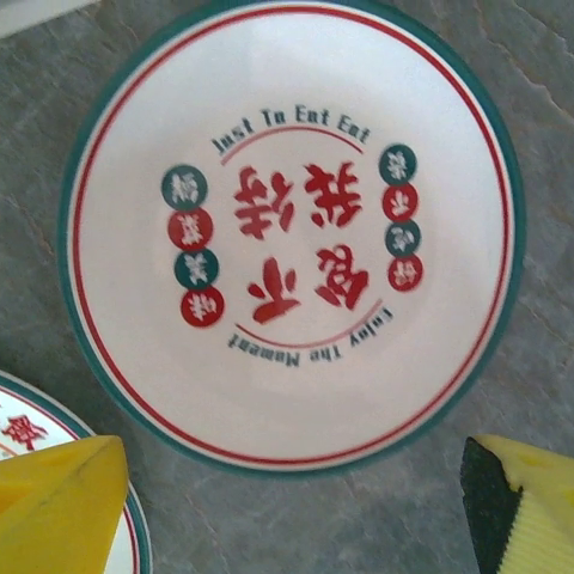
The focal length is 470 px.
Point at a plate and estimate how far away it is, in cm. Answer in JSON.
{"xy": [292, 233], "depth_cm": 18.4}
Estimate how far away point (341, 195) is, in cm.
18.7
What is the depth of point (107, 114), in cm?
15.6
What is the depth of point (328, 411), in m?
0.195
